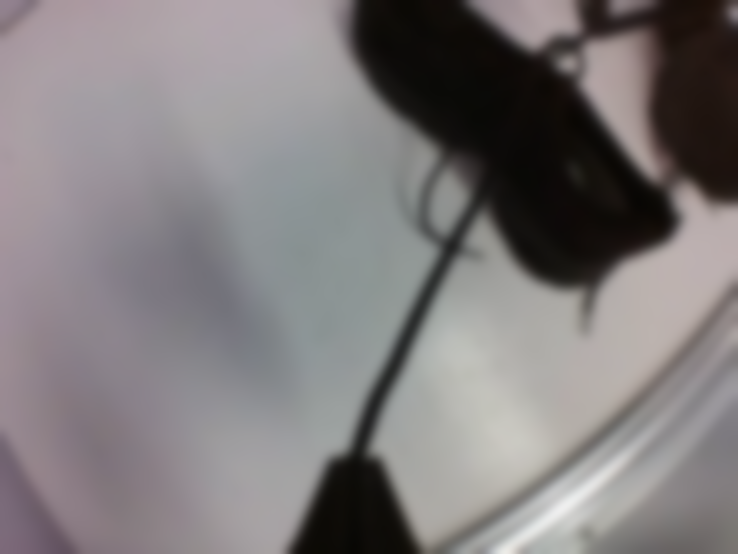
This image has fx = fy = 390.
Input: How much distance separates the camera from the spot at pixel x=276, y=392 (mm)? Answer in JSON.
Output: {"answer_mm": 271}
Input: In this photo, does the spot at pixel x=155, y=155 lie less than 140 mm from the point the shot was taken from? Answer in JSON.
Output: {"answer": false}
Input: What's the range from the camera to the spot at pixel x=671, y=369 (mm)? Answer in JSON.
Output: {"answer_mm": 275}
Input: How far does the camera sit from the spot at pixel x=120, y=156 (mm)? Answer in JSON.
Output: {"answer_mm": 276}
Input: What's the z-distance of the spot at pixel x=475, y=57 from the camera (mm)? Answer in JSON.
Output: {"answer_mm": 206}
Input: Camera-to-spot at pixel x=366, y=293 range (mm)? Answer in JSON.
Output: {"answer_mm": 276}
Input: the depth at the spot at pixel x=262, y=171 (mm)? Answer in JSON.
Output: {"answer_mm": 279}
